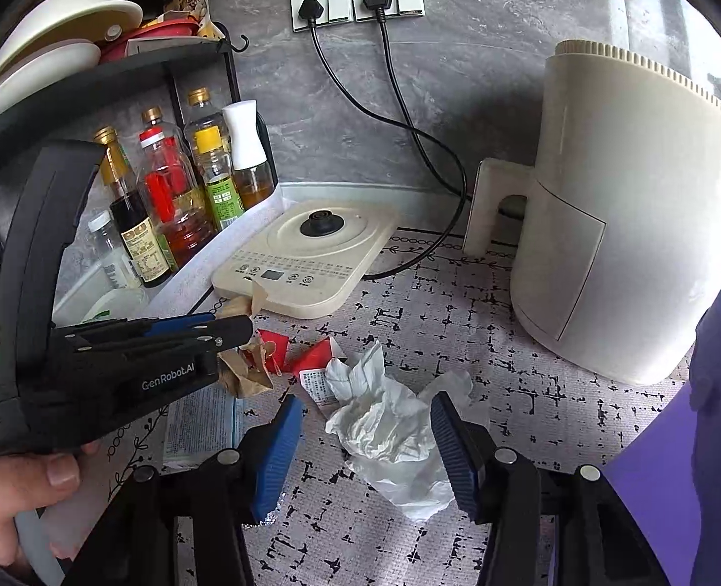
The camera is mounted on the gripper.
is the white tissue at (390, 426) behind the point at (567, 514) depth-wise Yes
Measure the straight-line distance from the white tissue at (390, 426) to the brown paper bag at (247, 372). Tell me briefly. About 10.1 cm.
Tell me the distance between the camera and the point at (449, 427). Tell me briefly. 8.6 cm from the camera.
I'd like the distance from the camera to the point at (553, 138). Answer in a sentence. It's about 16.3 cm away.
Find the depth of the point at (476, 230). Tell me briefly. 29.9 cm, roughly.
